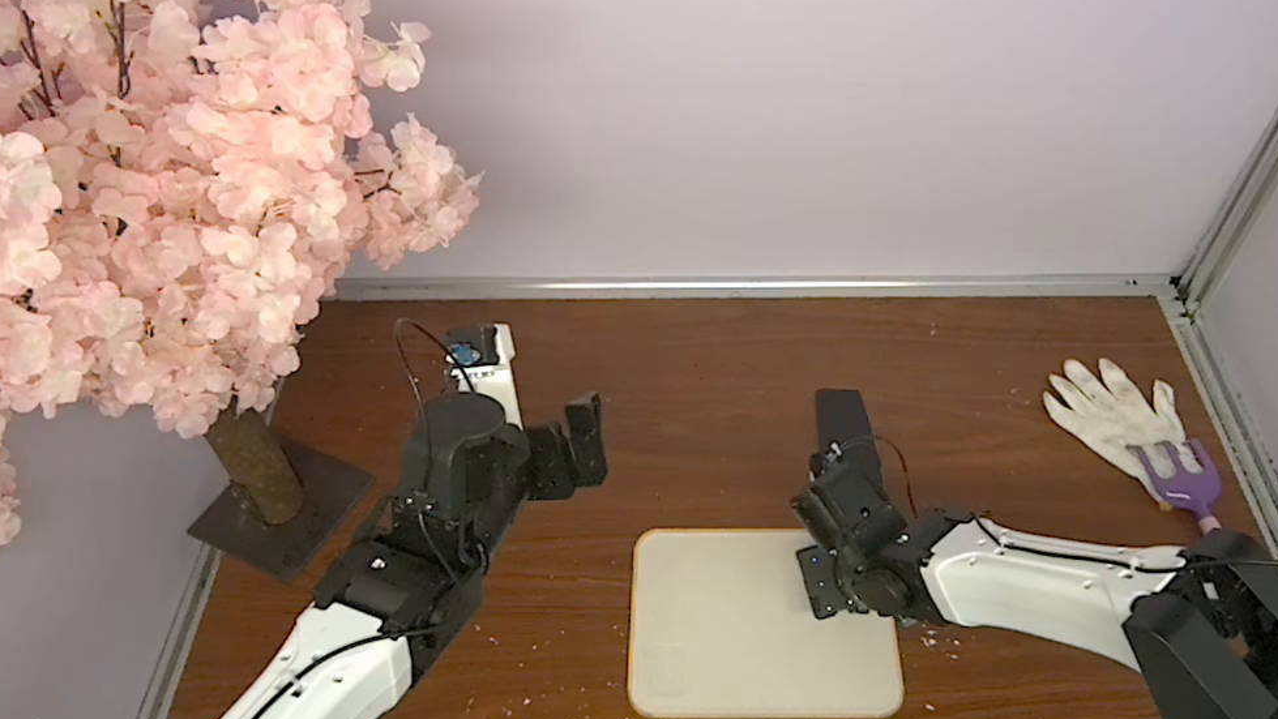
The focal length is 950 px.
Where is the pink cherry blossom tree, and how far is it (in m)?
(213, 155), 0.652 m
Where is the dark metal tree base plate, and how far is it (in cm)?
(230, 526), 102.4 cm
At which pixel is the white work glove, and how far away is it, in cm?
(1098, 411), 110.3 cm
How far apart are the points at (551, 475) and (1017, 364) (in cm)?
66.6
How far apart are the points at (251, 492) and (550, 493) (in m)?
0.420
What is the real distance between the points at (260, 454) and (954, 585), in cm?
67.5
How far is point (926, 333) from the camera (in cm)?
119.5
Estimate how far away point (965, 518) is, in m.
0.679
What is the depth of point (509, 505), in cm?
67.0
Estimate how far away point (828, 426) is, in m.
1.098
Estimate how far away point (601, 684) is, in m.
0.905
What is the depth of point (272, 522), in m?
1.015
